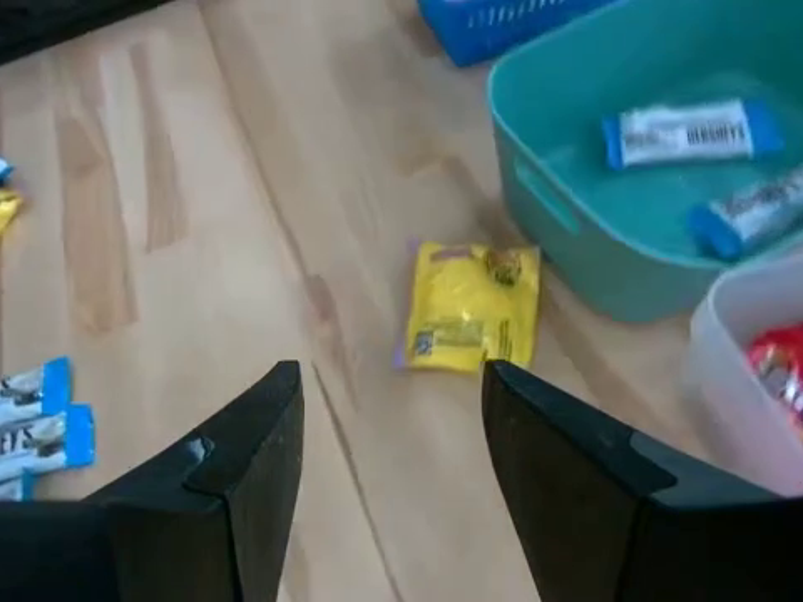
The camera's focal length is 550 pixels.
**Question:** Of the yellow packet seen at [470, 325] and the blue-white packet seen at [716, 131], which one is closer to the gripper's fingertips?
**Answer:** yellow packet

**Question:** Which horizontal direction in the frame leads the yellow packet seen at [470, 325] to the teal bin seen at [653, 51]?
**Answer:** right

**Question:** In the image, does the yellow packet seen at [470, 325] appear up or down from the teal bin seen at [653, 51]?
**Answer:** down

